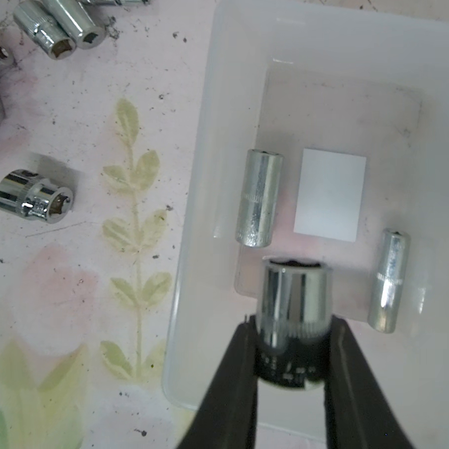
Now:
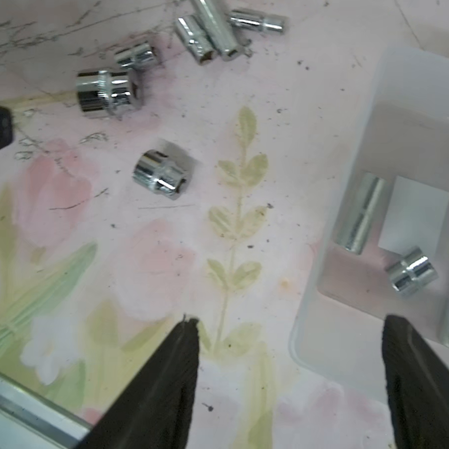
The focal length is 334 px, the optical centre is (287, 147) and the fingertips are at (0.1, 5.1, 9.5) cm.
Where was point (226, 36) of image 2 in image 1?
[78, 19]
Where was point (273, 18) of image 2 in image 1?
out of view
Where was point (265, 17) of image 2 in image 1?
out of view
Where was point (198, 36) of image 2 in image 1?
[44, 25]
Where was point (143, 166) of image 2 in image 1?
[4, 192]
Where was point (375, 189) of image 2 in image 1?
[267, 170]
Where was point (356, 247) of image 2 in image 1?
[262, 239]
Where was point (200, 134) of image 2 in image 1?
[77, 140]
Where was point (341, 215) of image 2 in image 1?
[240, 206]
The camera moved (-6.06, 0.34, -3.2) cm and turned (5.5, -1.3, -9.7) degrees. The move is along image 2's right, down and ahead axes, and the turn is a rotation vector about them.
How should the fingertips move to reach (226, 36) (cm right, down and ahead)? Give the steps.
In image 1: (78, 19)
Lens distortion: small
With the camera's turn undone = (78, 19) rotated by (-5.5, 1.3, 9.7) degrees = (116, 25)
Disparity in x = 116 - 226 = -110 px
Pixels from centre = 116 - 287 = -171 px
Depth = (focal length · move right - pixels from centre · move ahead) / disparity = (334 · (-6.06) - (-171) · (-3.2)) / (-110) = (-2024.04 - 547.2) / (-110) = -2571.24 / (-110) = 23.4 cm
Right of the camera ≈ -4.2 cm
Down from the camera ≈ -7.2 cm
From the fingertips = (right, down, depth) - fingertips = (-4.2, -7.2, 23.4) - (0.1, 5.1, 9.5) = (-4.3, -12.3, 13.9) cm
Would closing now pinch that exact spot? no
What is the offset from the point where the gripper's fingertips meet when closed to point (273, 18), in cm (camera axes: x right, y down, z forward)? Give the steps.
In image 1: out of view, so can't triangulate
Estimated depth ≈ 23.4 cm
Right of the camera ≈ -0.9 cm
Down from the camera ≈ -8.4 cm
From the fingertips = (right, down, depth) - fingertips = (-0.9, -8.4, 23.4) - (0.1, 5.1, 9.5) = (-1.0, -13.5, 13.9) cm
Would closing now pinch that exact spot? no
